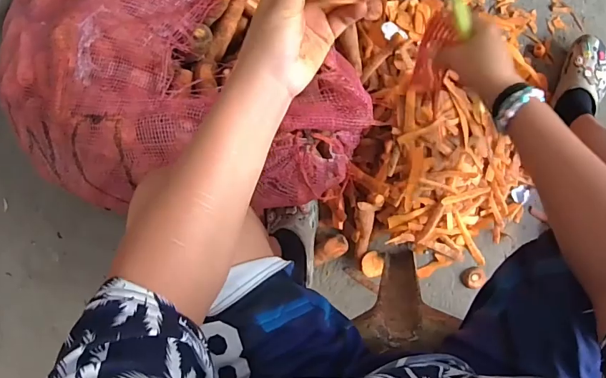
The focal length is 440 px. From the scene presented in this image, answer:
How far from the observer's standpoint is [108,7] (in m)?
0.654

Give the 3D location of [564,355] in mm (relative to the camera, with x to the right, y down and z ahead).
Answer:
(227, 158, 322)

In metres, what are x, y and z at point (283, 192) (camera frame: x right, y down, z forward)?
(-0.031, 0.006, 0.706)

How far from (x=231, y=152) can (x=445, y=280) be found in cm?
60.1

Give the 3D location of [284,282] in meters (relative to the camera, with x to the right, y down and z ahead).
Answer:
(-0.018, 0.087, 0.403)

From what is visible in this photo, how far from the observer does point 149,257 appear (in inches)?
11.57

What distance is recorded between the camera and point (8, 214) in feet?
3.455

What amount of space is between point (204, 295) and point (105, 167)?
16.82 inches

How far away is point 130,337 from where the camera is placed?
23.7 centimetres

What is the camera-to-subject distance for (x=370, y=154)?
75.2cm

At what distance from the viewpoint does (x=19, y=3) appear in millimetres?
691

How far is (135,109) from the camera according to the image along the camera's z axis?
641 millimetres

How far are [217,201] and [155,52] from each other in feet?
1.415

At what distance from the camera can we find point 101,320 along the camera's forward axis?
251 millimetres

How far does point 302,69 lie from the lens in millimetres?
324

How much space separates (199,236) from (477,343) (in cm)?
28.9
